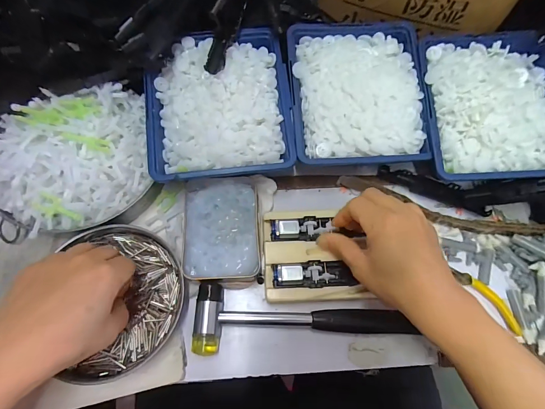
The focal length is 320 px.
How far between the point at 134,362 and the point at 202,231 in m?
0.130

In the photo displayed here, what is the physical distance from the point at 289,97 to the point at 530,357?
11.97 inches

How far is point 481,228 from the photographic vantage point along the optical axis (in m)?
0.332

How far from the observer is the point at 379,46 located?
1.150 feet

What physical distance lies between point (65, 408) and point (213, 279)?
159 mm

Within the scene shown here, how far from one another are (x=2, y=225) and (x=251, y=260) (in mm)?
259

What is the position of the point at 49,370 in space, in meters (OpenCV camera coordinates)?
(-0.143, 0.106, 0.204)

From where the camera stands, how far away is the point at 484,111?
1.035ft

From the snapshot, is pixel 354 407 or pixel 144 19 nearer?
pixel 144 19

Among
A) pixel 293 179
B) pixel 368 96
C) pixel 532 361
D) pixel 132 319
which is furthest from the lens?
pixel 293 179

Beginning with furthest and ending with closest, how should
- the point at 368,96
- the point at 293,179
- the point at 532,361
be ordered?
the point at 293,179 > the point at 368,96 > the point at 532,361

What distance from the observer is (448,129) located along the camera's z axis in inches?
12.61

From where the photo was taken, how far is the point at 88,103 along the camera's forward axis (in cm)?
31.6

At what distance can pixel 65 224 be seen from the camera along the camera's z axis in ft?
1.001

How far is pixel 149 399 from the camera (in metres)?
0.388

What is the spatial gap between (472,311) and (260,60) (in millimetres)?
306

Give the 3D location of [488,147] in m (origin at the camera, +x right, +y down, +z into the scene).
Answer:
(0.209, -0.055, 0.307)

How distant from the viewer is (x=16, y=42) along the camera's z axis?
1.038 ft

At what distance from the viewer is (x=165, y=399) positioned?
0.362m

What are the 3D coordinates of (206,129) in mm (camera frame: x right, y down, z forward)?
(-65, -73, 312)

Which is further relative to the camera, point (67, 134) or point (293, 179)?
point (293, 179)

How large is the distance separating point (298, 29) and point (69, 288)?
0.331 metres

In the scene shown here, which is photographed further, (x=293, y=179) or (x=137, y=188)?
(x=293, y=179)
